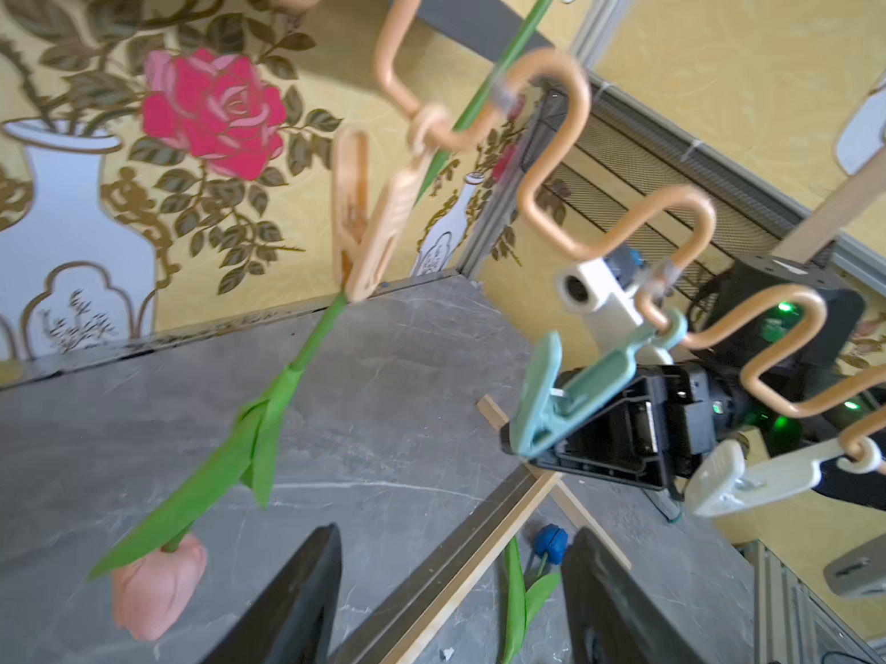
**Left or right: which way must the jaws travel to line up with the blue tulip located at (551, 540)?**
Right

**In the approach direction, what's the distance between the fingertips and the blue tulip located at (551, 540)?**
~231mm

